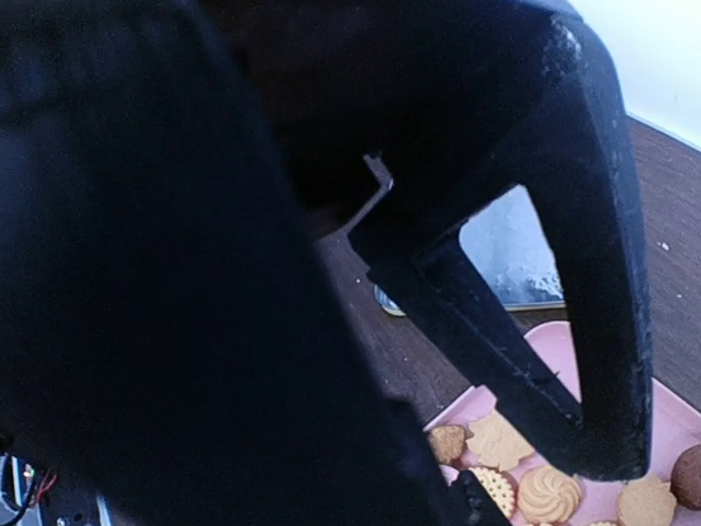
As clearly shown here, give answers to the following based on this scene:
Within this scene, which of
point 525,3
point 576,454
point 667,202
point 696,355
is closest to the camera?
point 525,3

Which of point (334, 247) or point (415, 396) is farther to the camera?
point (334, 247)

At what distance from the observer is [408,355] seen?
32.1cm

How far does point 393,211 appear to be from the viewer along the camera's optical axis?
0.088 metres

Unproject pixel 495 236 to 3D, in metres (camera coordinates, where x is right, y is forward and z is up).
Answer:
(0.130, 0.371, 0.024)

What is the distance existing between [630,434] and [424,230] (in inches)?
2.18

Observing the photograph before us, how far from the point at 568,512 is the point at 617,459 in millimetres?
196

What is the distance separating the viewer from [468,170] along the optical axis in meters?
0.070

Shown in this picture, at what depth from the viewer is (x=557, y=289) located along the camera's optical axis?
317 millimetres

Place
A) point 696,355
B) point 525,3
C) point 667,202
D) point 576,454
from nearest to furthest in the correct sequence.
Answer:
point 525,3 < point 576,454 < point 696,355 < point 667,202

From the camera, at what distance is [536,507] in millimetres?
211

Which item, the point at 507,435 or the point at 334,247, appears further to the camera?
the point at 334,247

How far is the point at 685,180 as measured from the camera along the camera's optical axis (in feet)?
1.156

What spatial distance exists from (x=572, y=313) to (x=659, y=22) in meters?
0.516

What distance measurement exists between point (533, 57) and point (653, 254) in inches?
13.82

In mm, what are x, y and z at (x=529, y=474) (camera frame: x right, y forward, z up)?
(109, 228, -132)

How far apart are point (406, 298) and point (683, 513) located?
0.257 m

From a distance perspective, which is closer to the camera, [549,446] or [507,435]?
[549,446]

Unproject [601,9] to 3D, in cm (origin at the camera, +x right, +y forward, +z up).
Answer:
(31.1, 41.1, 32.1)

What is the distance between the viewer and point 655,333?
267mm

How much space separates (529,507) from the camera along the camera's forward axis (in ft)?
0.699

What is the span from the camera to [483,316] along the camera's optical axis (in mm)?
87
